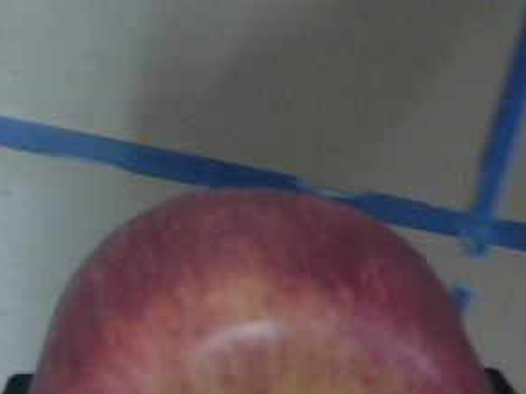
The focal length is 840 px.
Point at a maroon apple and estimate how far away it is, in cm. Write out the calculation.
Pixel: (259, 365)
Endpoints: (38, 361), (476, 361)
Size in the image = 476 - 38 = 438 px
Real size ≈ 7.4 cm
Distance = focal length * real size / size in the image = 840 * 7.4 / 438 = 14.2 cm
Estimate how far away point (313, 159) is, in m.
0.278
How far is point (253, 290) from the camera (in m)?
0.139
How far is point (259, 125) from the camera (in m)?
0.274
